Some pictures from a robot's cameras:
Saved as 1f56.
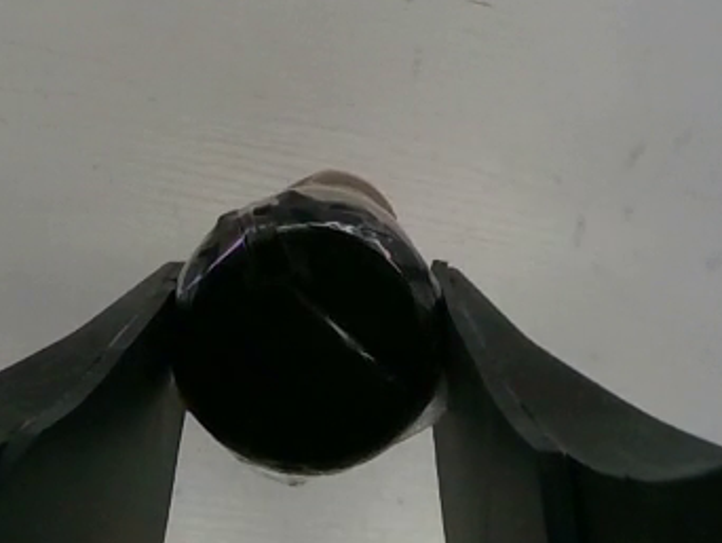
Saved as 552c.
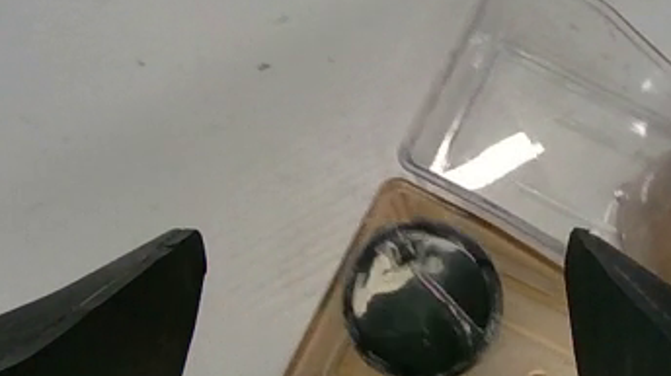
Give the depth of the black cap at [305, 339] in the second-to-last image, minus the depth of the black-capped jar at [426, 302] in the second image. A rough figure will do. -3 inches
